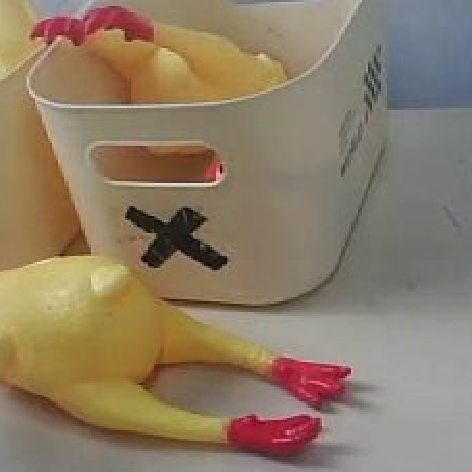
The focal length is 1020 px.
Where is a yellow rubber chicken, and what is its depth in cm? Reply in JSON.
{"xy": [73, 331], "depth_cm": 54.0}
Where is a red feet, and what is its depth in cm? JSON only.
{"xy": [281, 439], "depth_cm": 49.8}
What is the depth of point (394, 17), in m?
0.86
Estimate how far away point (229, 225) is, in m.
0.56
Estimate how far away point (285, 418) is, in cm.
50.5
